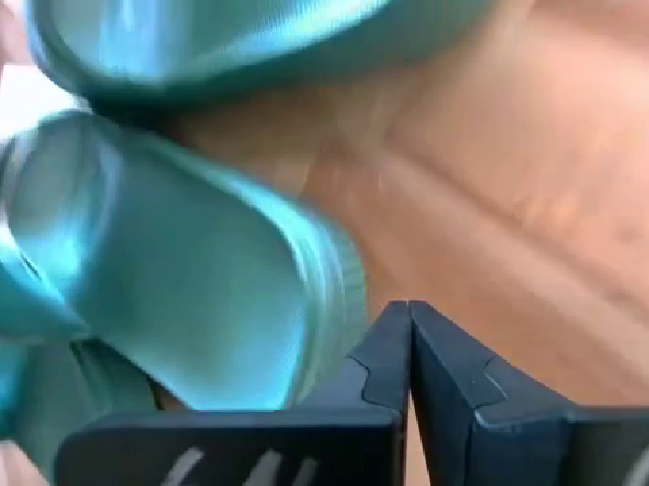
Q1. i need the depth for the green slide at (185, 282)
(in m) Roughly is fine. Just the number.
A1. 0.17

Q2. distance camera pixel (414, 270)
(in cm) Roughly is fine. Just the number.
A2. 13

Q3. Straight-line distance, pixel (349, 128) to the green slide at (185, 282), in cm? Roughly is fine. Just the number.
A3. 8

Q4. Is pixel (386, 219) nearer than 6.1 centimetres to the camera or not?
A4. no

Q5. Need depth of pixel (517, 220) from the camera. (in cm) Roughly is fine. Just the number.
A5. 11

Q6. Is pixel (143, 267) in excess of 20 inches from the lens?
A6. no

